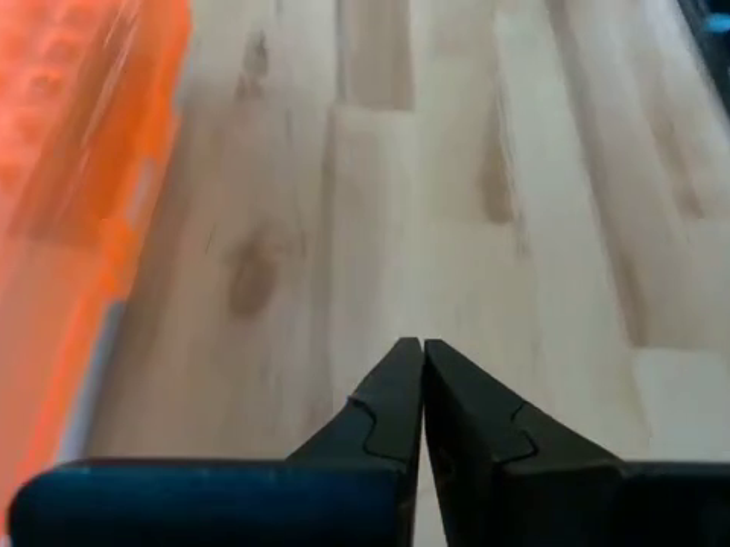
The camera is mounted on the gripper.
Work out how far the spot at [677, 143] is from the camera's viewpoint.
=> 263 mm.
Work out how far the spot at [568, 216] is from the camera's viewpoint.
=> 231 mm.
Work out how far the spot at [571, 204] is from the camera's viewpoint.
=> 235 mm.
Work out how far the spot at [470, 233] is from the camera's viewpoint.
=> 221 mm.
